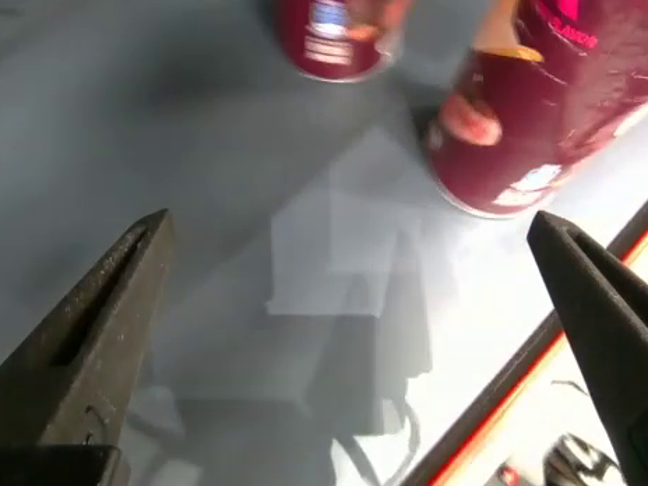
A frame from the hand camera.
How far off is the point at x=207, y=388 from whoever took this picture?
About 18.7 centimeters.
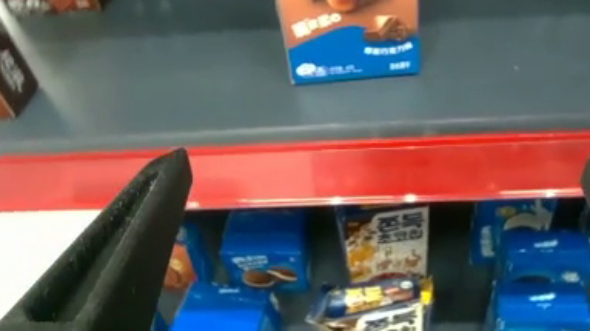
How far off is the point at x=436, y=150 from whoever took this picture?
About 29.6 centimeters.
